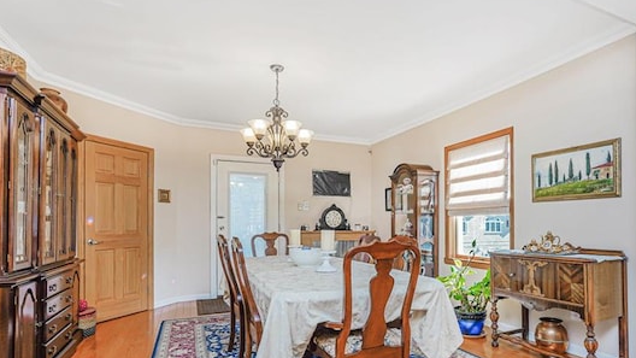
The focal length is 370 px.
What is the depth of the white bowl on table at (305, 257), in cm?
288.0
